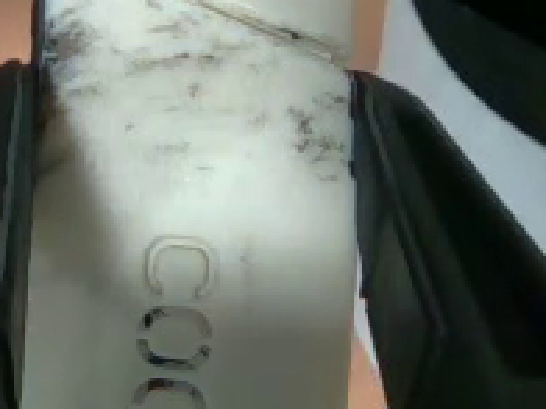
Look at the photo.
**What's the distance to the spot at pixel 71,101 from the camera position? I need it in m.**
0.166

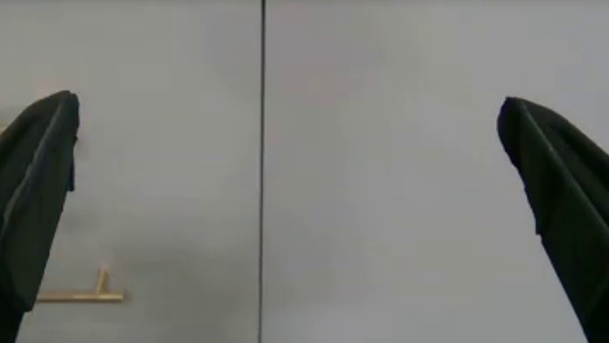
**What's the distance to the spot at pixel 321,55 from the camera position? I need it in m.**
0.363

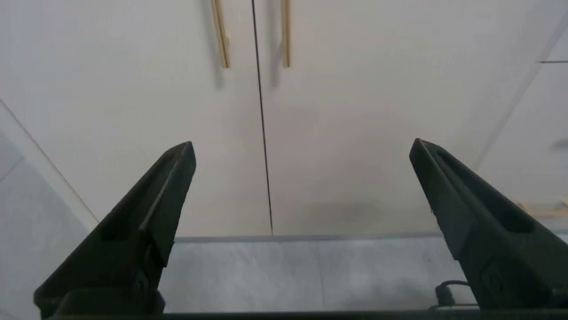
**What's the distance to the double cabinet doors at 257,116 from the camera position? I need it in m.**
0.437

